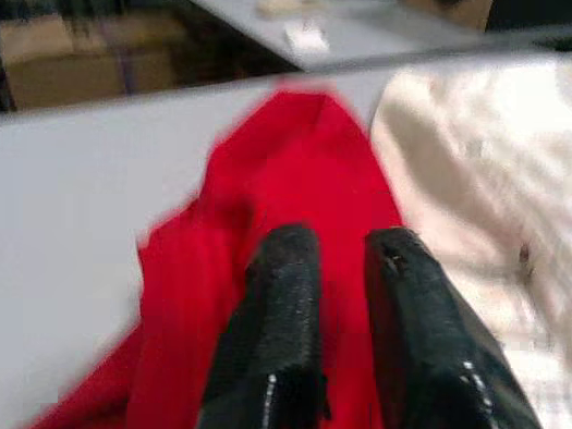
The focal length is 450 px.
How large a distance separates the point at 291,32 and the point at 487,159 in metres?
0.419

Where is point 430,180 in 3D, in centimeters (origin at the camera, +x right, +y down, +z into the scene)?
(9.5, -2.3, 28.6)

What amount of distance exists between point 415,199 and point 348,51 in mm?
347

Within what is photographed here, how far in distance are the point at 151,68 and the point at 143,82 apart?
0.038 metres

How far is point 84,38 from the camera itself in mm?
950

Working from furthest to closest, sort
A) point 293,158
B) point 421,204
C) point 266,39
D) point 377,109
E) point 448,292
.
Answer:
1. point 266,39
2. point 377,109
3. point 421,204
4. point 293,158
5. point 448,292

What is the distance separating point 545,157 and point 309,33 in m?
0.426

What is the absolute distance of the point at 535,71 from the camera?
35.9cm

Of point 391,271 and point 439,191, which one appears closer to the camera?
point 391,271

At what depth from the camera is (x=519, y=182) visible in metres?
0.235

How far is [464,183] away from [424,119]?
0.302 feet

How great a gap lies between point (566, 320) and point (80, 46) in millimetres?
1005

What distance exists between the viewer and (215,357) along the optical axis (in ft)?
0.201

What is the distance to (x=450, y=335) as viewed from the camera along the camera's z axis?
5.9cm

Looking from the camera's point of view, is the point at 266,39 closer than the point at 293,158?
No

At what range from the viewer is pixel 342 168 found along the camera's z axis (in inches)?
7.35

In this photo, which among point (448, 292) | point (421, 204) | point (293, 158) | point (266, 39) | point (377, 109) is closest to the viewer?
point (448, 292)

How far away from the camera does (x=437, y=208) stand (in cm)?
26.7

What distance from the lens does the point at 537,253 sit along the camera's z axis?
20.4 centimetres

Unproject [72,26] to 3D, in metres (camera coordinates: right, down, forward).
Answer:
(-0.476, -0.420, 0.994)

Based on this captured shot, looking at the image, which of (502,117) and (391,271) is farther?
(502,117)

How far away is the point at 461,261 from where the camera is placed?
0.753 feet

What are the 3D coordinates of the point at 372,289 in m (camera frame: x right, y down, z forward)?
(0.016, 0.014, 0.081)
